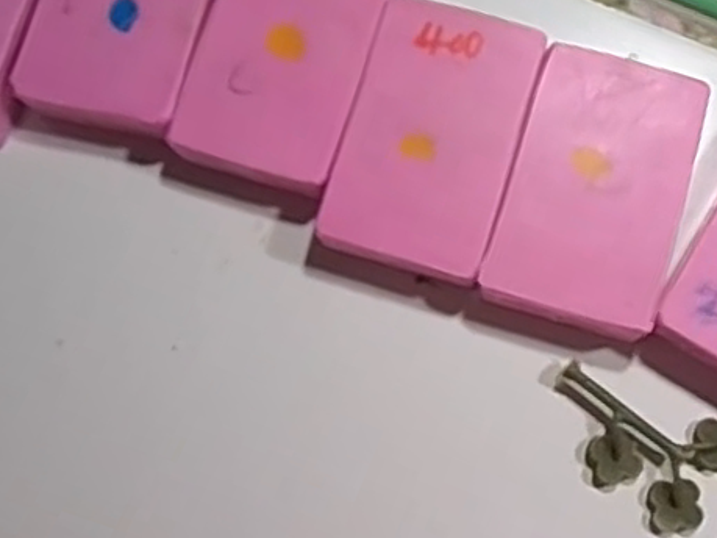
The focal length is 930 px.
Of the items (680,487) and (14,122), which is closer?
(680,487)

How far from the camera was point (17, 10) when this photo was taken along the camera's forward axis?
26.1 centimetres

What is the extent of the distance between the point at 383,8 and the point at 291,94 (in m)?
0.034

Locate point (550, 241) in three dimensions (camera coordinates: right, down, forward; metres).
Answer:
(0.049, -0.007, 0.235)

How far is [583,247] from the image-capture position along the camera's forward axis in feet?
0.767

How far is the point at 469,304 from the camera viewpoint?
0.816ft

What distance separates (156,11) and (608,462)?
0.169 m

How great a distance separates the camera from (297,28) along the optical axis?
0.252m

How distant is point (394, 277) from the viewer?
25.4 centimetres

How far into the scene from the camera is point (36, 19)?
25.9 centimetres

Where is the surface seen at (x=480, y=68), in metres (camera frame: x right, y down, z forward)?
(0.032, -0.054, 0.244)

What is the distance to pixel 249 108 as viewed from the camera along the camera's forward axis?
250 millimetres

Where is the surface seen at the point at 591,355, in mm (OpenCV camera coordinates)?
(62, 23, 244)

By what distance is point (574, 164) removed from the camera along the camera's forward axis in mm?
237

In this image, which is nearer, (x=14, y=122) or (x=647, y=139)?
(x=647, y=139)

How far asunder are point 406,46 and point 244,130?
4.9 cm

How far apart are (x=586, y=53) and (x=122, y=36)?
0.125m

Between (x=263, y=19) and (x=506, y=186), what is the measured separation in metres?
0.080

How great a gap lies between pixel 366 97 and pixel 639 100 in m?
0.073

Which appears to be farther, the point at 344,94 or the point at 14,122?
the point at 14,122

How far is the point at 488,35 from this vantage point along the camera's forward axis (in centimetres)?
24.4
